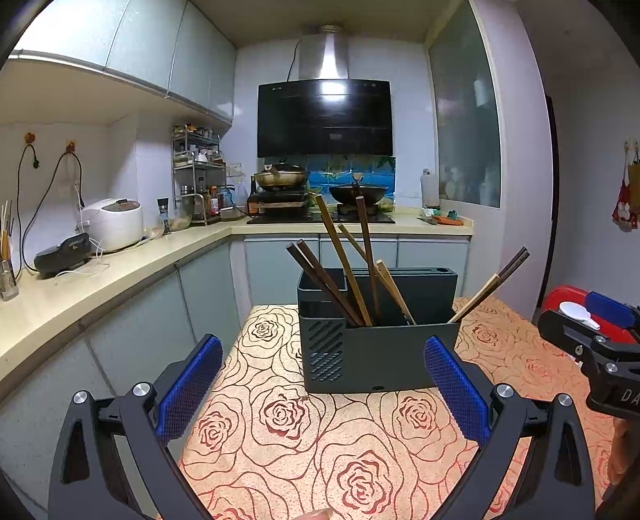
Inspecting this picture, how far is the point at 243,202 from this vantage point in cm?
157.6

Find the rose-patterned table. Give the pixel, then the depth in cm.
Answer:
(289,438), 24.5 cm

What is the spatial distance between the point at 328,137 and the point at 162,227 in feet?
3.526

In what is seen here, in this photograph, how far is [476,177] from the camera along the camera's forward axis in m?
1.008

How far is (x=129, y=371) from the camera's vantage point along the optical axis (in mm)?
474

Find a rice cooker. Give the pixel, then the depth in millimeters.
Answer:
[113,221], 722 millimeters

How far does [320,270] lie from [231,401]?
0.234 metres

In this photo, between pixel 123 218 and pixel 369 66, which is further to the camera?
pixel 369 66

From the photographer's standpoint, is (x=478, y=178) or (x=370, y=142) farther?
(x=370, y=142)

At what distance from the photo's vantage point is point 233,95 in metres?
1.456

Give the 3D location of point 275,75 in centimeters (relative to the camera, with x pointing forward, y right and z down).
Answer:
(140.2, -31.1, -128.8)

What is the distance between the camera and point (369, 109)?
4.429ft

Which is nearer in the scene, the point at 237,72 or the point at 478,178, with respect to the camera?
the point at 478,178

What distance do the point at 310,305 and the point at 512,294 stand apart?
103.8 cm

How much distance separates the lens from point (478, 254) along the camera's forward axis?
101.4 cm

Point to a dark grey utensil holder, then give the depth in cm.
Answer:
(383, 356), 29.8 cm

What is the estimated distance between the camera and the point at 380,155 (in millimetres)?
1434

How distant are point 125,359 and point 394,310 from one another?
64.8cm

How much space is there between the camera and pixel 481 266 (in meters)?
0.993

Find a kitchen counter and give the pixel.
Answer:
(76, 291)

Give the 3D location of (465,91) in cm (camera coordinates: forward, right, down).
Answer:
(93.9, 75.5, -88.7)
